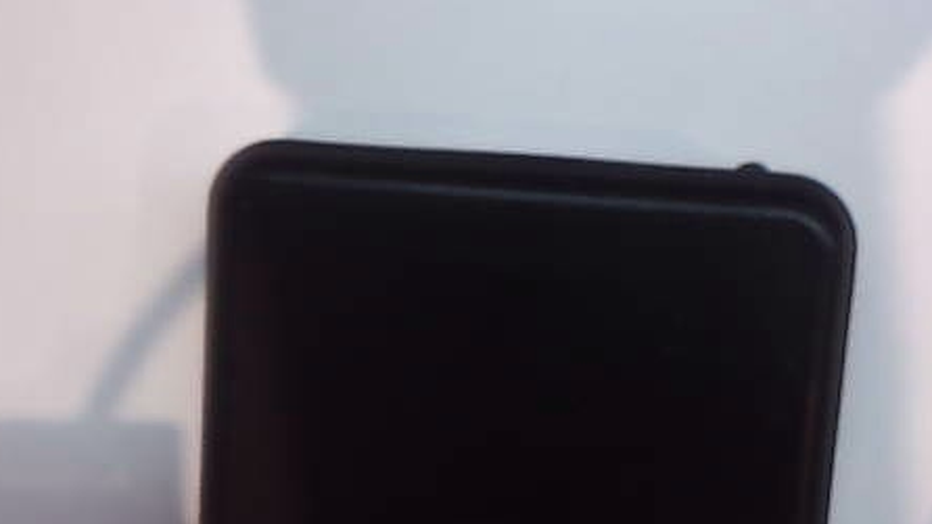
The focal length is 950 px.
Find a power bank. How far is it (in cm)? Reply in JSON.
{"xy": [527, 497], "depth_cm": 10.0}
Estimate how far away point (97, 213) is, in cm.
11.9
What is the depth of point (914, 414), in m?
0.118
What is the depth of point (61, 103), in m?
0.118
